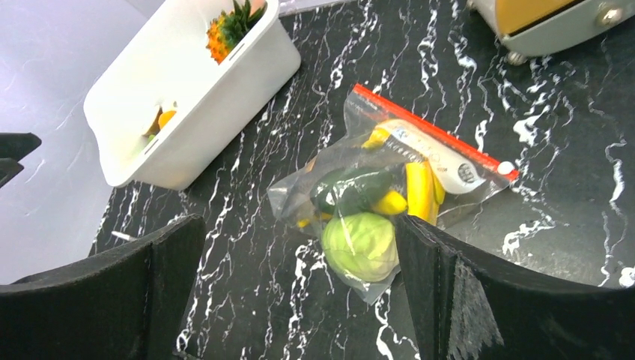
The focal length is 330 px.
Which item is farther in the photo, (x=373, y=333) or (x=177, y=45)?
(x=177, y=45)

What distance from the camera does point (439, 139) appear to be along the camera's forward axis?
1.371 ft

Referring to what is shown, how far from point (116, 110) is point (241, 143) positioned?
1.045 ft

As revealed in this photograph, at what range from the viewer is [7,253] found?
2.209 feet

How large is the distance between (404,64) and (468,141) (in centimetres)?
17.6

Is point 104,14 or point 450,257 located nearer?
point 450,257

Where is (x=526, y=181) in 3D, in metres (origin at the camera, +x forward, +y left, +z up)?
(0.400, -0.259, 0.002)

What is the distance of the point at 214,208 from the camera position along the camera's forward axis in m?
0.62

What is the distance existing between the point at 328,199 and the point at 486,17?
0.31 metres

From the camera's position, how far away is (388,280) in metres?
0.40

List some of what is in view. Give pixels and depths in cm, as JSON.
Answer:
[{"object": "zipper", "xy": [434, 129], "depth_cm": 44.8}, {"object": "light-green round fruit", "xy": [361, 246], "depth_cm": 37.2}]

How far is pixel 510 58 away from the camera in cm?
44.4

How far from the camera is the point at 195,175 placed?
65.8 centimetres

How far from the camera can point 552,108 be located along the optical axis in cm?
41.3

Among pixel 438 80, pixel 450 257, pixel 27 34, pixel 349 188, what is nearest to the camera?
pixel 450 257

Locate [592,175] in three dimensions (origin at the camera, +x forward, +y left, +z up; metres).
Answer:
(0.371, -0.318, 0.009)

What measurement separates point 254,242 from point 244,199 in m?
0.09

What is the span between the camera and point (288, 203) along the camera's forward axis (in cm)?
45.9
